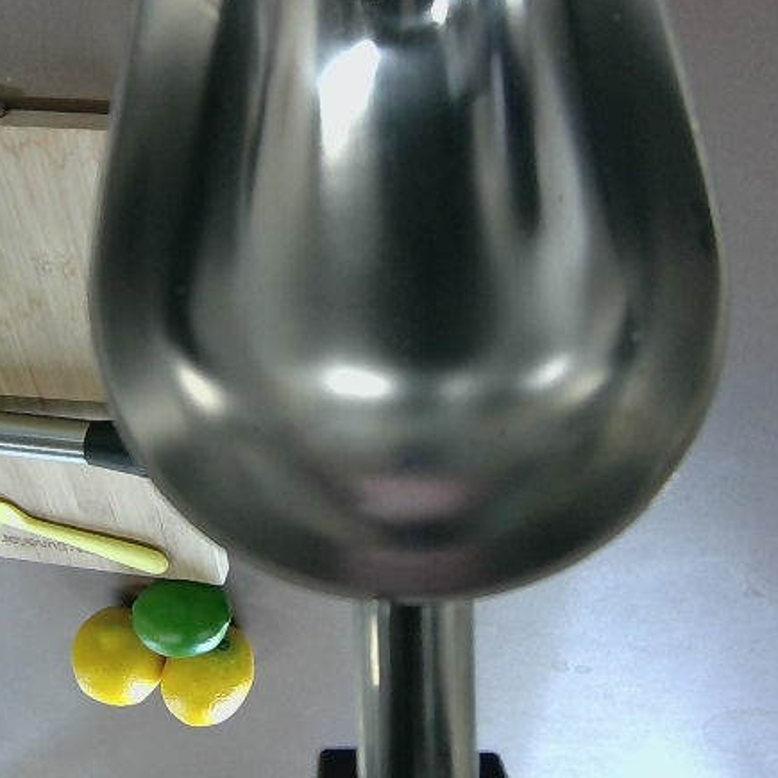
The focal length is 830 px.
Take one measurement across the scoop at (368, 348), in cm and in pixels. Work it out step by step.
Actual size ≈ 12.2 cm
Edges: (99, 348), (718, 348)
Size in the image = 718 − 99 = 619 px
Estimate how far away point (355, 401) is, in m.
0.139
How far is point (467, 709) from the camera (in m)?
0.125
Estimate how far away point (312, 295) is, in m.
0.142
